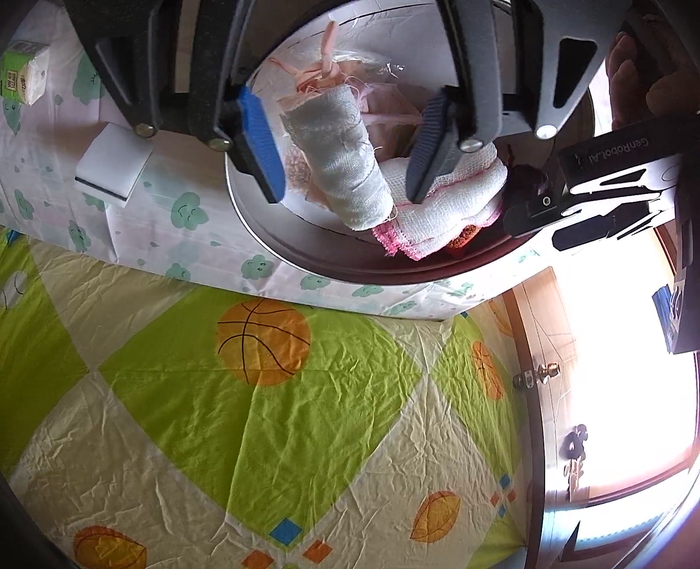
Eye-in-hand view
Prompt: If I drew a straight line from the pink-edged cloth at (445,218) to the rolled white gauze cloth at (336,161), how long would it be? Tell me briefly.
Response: 8.8 cm or so.

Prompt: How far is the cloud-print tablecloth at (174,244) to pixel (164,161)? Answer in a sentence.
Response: I get 13.4 cm.

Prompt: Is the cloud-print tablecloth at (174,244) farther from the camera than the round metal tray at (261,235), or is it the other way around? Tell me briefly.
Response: Looks like the cloud-print tablecloth.

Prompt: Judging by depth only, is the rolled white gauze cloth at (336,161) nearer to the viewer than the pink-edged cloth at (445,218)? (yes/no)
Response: yes

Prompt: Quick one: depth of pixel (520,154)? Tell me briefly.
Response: Depth: 19.3 cm.

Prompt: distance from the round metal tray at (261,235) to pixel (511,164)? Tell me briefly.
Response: Around 21.7 cm, point to point.

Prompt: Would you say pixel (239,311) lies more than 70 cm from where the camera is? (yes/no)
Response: no

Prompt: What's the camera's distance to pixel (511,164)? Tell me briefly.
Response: Maybe 19.0 cm.

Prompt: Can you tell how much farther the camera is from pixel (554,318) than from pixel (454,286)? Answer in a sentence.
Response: My estimate is 42.7 cm.

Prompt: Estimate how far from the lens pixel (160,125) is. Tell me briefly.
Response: 6.4 cm from the camera.

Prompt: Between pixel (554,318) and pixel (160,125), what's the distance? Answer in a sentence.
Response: That's roughly 127.4 cm.

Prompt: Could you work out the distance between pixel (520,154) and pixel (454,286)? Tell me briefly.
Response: Just about 29.5 cm.

